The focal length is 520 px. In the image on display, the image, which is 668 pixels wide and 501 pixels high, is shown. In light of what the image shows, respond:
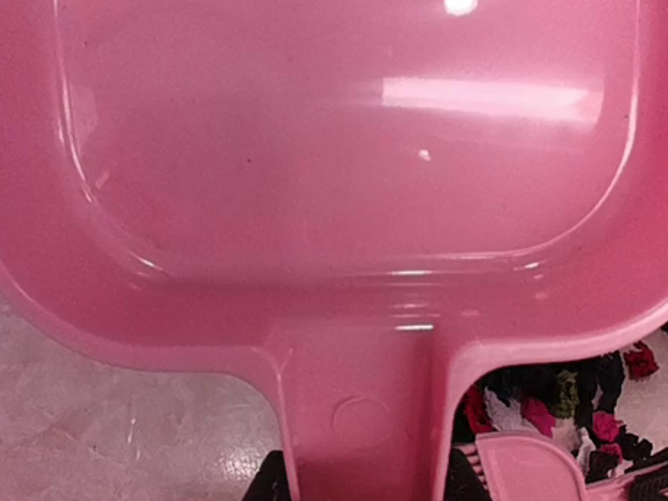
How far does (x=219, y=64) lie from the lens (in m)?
0.093

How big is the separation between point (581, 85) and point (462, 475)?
7.6cm

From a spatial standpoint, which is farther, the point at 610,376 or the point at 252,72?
the point at 610,376

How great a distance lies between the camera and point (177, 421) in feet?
1.344

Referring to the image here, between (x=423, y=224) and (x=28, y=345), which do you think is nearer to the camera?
(x=423, y=224)

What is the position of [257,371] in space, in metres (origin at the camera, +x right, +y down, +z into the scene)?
(-0.011, 0.017, 0.070)

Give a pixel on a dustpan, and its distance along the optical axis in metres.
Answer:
(342,85), 0.093 metres

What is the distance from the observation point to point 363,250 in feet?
0.315

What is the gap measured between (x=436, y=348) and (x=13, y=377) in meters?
0.459

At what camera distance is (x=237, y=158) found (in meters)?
0.095

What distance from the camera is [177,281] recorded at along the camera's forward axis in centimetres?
9.6

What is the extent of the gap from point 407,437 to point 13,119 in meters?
0.087

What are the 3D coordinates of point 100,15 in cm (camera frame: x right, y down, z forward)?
(-4.8, -4.7, 9.0)

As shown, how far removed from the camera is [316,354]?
2.85 inches

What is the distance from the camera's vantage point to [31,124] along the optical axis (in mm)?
86

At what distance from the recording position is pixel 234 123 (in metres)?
0.094

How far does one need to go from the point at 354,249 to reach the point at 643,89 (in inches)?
2.67

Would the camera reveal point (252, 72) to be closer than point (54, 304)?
No
